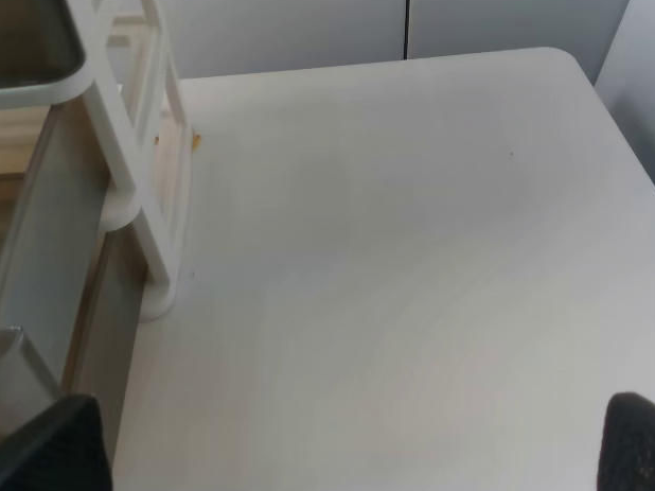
closer to camera (point (159, 323) vs point (212, 192)): point (159, 323)
point (75, 77) observed depth: 12.5 inches
lens-to-point (67, 174) distance: 12.9 inches
farther of point (247, 400) and point (65, 202): point (247, 400)
depth of point (267, 14): 26.6 inches
d(point (67, 174), point (75, 77)): 1.9 inches
